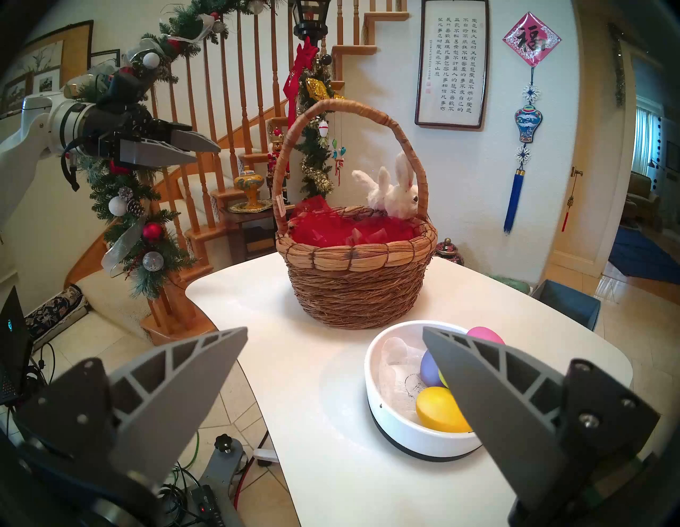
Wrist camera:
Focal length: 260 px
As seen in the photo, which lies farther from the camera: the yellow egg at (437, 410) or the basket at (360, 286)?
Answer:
the basket
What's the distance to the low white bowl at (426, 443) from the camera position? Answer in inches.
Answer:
about 7.1 inches
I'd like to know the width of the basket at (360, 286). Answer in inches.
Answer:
about 9.2 inches
